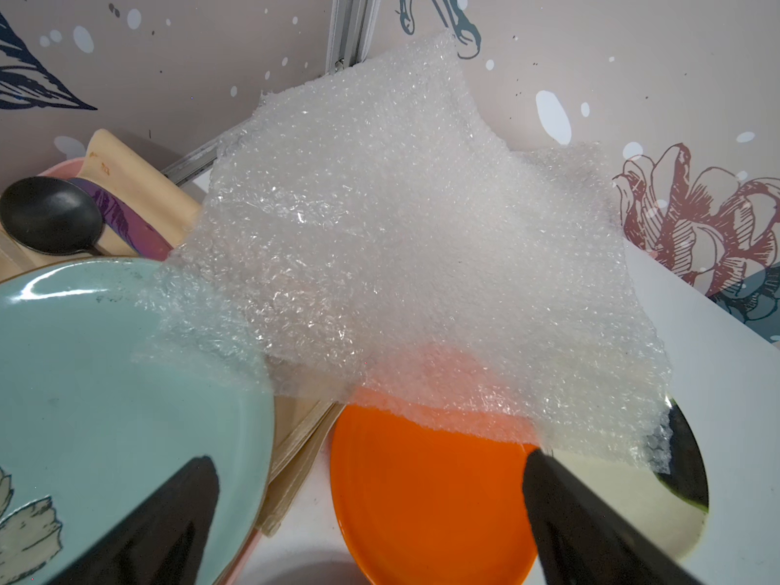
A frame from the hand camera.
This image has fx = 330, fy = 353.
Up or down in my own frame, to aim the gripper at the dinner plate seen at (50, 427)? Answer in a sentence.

To aim directly at the dinner plate seen at (50, 427), the end effector must shift, in its own frame, down.

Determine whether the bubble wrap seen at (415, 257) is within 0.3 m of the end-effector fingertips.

Yep

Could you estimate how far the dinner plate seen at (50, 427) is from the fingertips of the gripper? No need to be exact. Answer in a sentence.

The separation between the fingertips and the dinner plate seen at (50, 427) measures 0.19 m.

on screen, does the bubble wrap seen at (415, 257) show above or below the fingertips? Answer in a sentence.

The bubble wrap seen at (415, 257) appears above the fingertips in the image.

